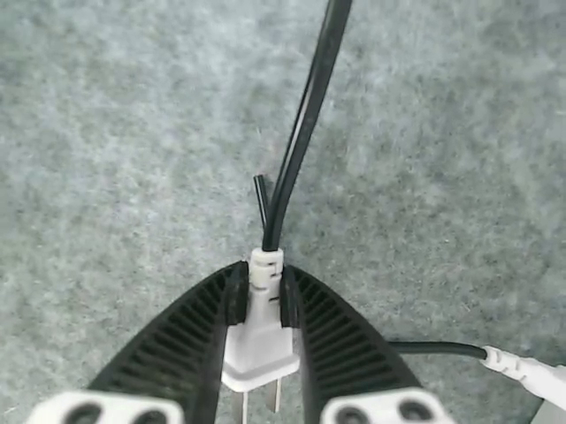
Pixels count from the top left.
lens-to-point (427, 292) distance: 15.5 centimetres.
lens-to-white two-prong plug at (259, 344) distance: 12.7 centimetres.
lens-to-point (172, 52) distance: 13.2 centimetres.
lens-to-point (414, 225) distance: 14.9 centimetres.
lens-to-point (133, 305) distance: 15.1 centimetres.
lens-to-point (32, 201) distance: 14.1 centimetres.
